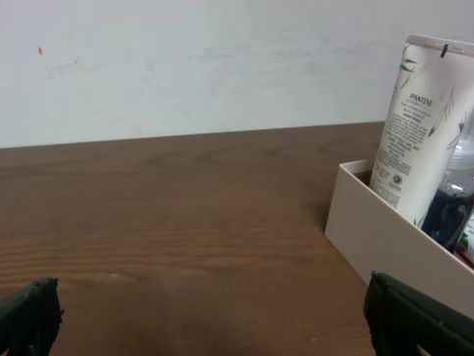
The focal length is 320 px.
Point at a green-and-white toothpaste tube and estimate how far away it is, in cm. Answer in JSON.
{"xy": [445, 67], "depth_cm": 22.2}
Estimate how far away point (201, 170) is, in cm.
50.5
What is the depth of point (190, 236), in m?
0.371
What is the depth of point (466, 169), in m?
0.268
